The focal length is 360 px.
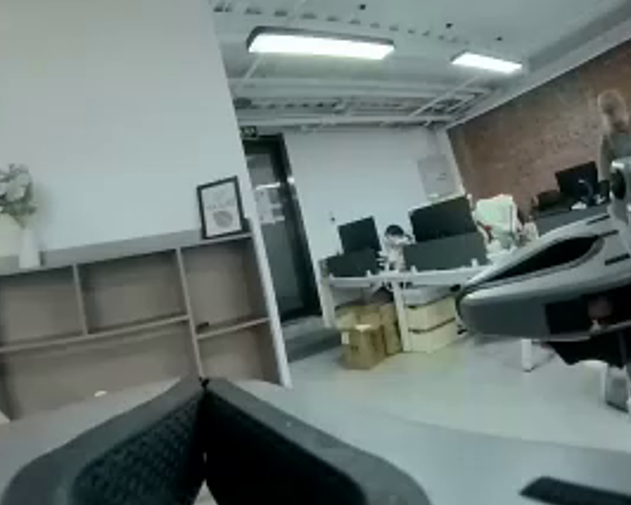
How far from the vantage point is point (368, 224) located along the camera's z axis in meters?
4.062

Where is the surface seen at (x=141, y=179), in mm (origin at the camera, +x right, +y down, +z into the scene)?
(-588, -250, 1107)

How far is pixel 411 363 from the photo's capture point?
3.424 meters

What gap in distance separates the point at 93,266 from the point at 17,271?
0.255 metres

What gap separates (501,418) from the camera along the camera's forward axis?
7.033ft

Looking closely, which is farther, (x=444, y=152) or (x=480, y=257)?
(x=444, y=152)

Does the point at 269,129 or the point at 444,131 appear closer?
the point at 269,129

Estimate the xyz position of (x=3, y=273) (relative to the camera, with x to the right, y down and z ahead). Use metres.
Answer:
(-0.835, 0.084, 0.741)

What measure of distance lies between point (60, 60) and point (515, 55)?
549.9cm

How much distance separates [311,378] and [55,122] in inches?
118.85

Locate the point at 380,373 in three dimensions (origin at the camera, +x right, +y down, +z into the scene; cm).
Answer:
(60.3, 107.3, 328.6)

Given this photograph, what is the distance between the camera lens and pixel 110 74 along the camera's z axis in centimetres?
106.8

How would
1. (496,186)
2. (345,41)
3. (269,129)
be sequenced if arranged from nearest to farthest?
(345,41)
(269,129)
(496,186)

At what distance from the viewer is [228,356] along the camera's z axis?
1214 mm

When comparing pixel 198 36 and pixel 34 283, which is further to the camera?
pixel 198 36

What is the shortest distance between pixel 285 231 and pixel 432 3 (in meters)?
2.945

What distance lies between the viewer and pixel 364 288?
4.456 m

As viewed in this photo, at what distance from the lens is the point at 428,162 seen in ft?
19.864

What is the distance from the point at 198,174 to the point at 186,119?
0.224 meters

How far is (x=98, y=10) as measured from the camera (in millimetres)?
1052

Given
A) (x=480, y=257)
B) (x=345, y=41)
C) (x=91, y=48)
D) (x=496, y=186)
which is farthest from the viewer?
(x=496, y=186)

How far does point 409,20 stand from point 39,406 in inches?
155.88

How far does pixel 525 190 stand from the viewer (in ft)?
18.439
